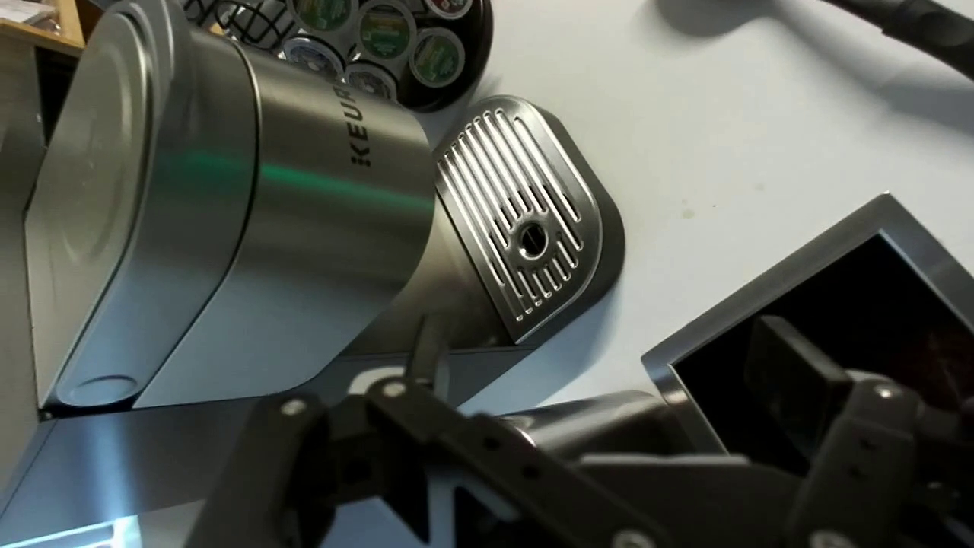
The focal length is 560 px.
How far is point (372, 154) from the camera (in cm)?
24.7
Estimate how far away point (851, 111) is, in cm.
33.8
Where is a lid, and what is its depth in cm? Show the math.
Location: (437, 58)
Opposite edges: (427, 85), (449, 31)
Apparent span = √((449 − 427)² + (85 − 31)²) = 58 px
True span ≈ 4.9 cm
Depth = focal length × true span / apparent span = 560 × 4.9 / 58 = 47.3 cm
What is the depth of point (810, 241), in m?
0.348
